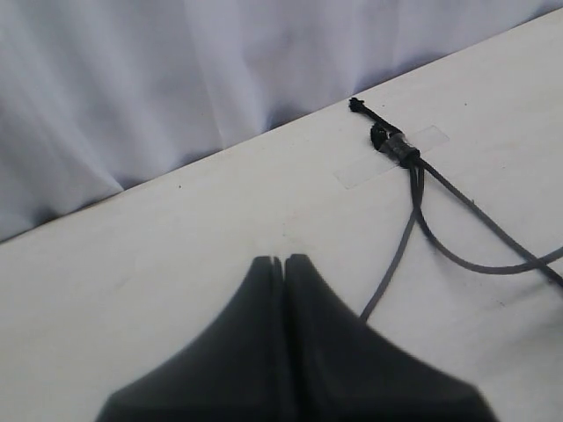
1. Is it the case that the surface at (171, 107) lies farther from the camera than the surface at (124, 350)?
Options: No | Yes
Yes
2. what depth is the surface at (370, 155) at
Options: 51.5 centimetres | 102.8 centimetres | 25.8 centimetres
51.5 centimetres
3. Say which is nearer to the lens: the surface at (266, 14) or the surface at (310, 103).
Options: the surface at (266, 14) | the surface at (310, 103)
the surface at (266, 14)
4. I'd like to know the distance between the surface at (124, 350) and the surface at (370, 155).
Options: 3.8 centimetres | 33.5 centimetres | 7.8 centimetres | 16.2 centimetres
33.5 centimetres
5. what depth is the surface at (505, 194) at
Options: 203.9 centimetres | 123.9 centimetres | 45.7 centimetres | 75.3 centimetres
45.7 centimetres
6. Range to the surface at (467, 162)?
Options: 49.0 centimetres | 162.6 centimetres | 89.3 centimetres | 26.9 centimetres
49.0 centimetres
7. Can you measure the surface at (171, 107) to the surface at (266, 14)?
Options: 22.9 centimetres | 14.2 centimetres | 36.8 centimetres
14.2 centimetres
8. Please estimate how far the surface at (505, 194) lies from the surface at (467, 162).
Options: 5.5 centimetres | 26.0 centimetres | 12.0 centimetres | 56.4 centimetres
5.5 centimetres
